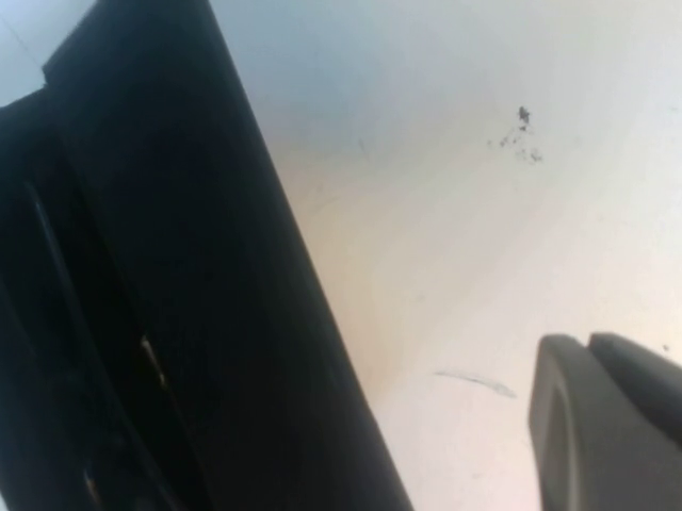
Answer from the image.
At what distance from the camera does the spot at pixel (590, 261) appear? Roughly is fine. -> 20 centimetres
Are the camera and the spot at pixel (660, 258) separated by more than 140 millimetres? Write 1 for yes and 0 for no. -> 1
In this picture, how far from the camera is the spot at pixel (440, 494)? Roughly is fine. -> 22 centimetres
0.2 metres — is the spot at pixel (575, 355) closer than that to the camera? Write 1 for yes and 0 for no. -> 1
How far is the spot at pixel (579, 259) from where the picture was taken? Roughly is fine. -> 20 centimetres
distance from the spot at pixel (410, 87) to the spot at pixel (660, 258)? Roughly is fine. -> 9 centimetres
